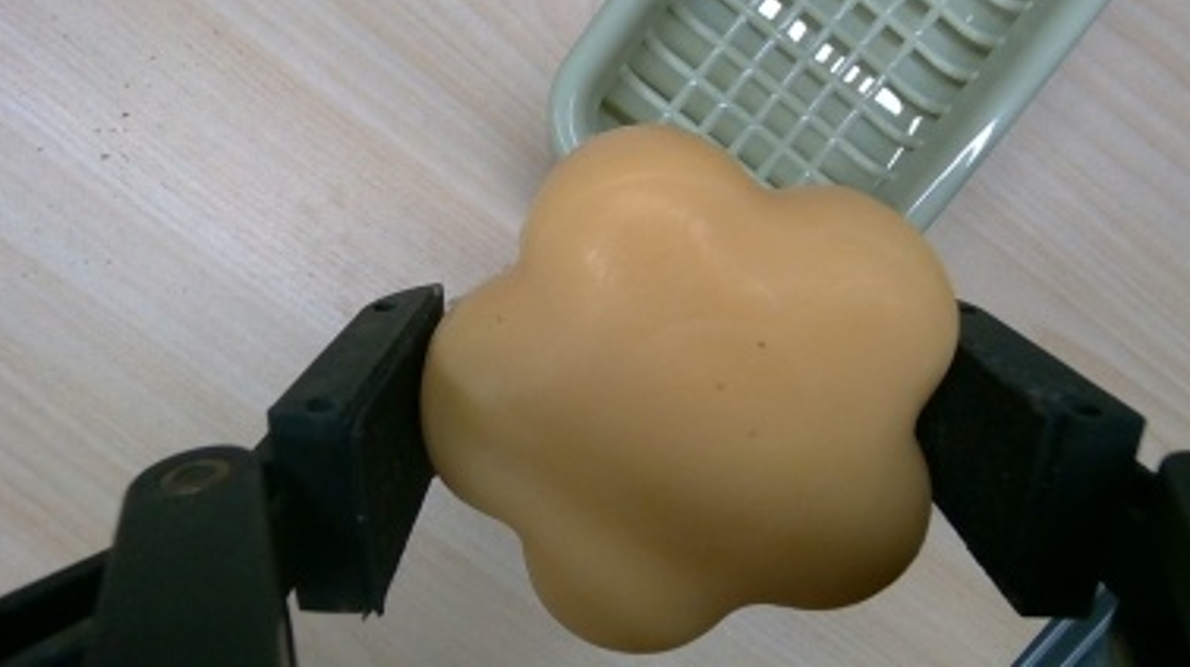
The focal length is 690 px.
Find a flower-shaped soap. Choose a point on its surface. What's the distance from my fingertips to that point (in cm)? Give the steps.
Where the fingertips would meet: pixel (657, 328), depth ~ 11.2 cm
Flower-shaped soap: pixel (681, 375), depth ~ 7.3 cm
Ahead = object depth - fingertip depth = 7.3 - 11.2 = -3.9 cm
Right of the fingertips ~ -0.1 cm
Down from the fingertips ~ 0.3 cm
Total distance = sqrt(ahead**2 + right**2 + down**2) = sqrt((-3.9)**2 + (-0.1)**2 + 0.3**2) = 3.9 cm
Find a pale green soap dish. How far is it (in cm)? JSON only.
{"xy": [848, 39], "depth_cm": 17.0}
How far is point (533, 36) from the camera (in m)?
0.178
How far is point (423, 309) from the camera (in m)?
0.089
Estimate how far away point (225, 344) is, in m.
0.186
